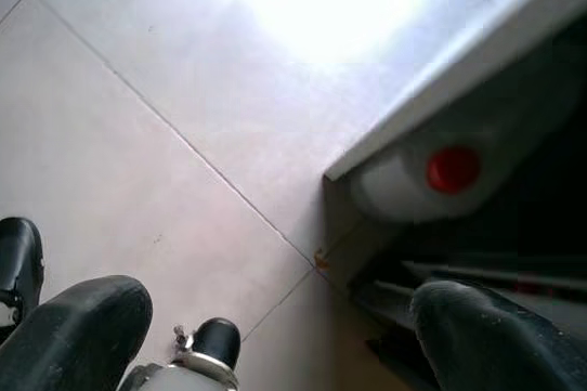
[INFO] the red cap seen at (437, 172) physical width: 2 inches.
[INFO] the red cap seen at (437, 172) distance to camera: 16 inches.
